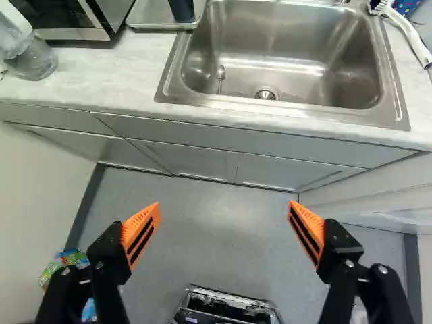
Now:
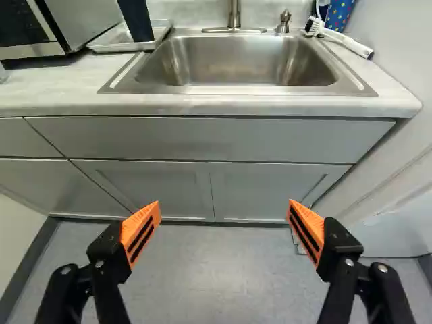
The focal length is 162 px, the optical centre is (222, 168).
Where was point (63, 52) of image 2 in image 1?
[108, 38]
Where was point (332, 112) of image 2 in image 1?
[360, 139]
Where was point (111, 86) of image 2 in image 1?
[164, 91]
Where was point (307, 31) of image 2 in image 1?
[372, 7]
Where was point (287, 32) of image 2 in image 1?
[348, 1]
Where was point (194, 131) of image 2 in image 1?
[233, 136]
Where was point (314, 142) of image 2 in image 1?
[337, 153]
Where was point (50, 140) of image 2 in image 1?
[111, 125]
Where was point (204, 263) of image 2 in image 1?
[222, 212]
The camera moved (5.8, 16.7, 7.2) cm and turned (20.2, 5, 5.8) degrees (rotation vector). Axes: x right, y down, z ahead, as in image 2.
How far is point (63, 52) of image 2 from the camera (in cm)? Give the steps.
Same point in image 1: (108, 38)
Lens distortion: too large to triangulate
Depth by eye ≈ 43.9 cm
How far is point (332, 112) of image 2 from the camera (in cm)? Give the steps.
Same point in image 1: (360, 139)
Lens distortion: small
With the camera's turn undone = (360, 139) rotated by (-20.2, -5, -5.8) degrees = (335, 184)
Parallax in y = 184 − 112 = 72 px
Pixels from centre = 184 − 168 = 16 px
Depth = (focal length × move down − pixels from centre × move ahead) ÷ parallax = (162 × 16.7 − 16 × 7.2) ÷ 72 = (2705.4 − 115.2) ÷ 72 = 2590.2 ÷ 72 = 36.0 cm
